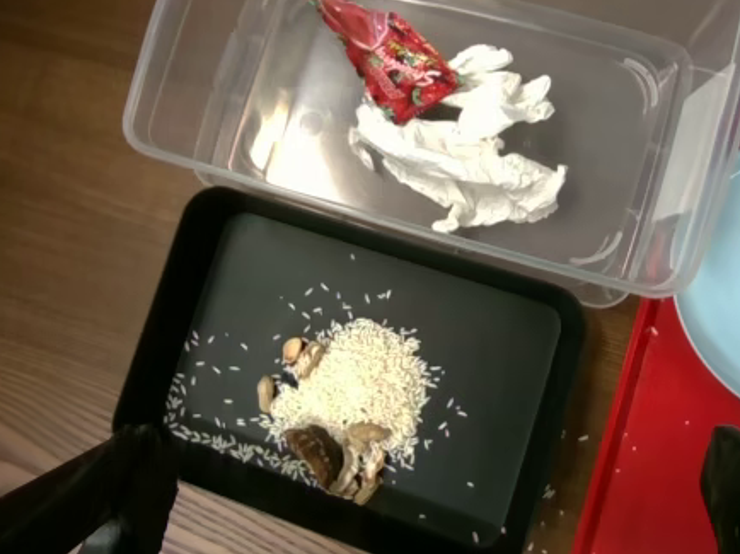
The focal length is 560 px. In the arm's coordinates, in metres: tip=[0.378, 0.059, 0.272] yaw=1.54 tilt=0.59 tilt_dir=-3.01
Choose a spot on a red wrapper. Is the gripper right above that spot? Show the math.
Red wrapper: at (410, 79)
Going straight down, the gripper lands at: (482, 363)
Gap right in the picture ≈ -0.047 m
Gap up in the picture ≈ 0.184 m
Picture right, in the arm's axes = (cos(yaw), sin(yaw)) = (cos(1.54), sin(1.54)) = (0.031, 1.000)
Picture up, in the arm's axes = (-sin(yaw), cos(yaw)) = (-1.000, 0.031)
Move = gap right × picture right + gap up × picture up = -0.047 × (0.031, 1.000) + 0.184 × (-1.000, 0.031) = (-0.185, -0.041) m
Target = tip + move = (0.378, 0.059) + (-0.185, -0.041) = (0.193, 0.018) m
Distance to move = √((-0.185)² + (-0.041)²) = 0.189 m
Lined up (within 0.02 m)? 0.189 ≥ 0.02, so no
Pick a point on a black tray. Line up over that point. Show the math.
Black tray: at (261, 251)
Going straight down, the gripper lands at: (482, 363)
Gap right in the picture ≈ -0.156 m
Gap up in the picture ≈ 0.075 m
Picture right, in the arm's axes = (cos(yaw), sin(yaw)) = (cos(1.54), sin(1.54)) = (0.031, 1.000)
Picture up, in the arm's axes = (-sin(yaw), cos(yaw)) = (-1.000, 0.031)
Move = gap right × picture right + gap up × picture up = -0.156 × (0.031, 1.000) + 0.075 × (-1.000, 0.031) = (-0.080, -0.154) m
Target = tip + move = (0.378, 0.059) + (-0.080, -0.154) = (0.298, -0.095) m
Distance to move = √((-0.080)² + (-0.154)²) = 0.174 m
Already lined up (within 0.02 m)? 0.174 ≥ 0.02, so no
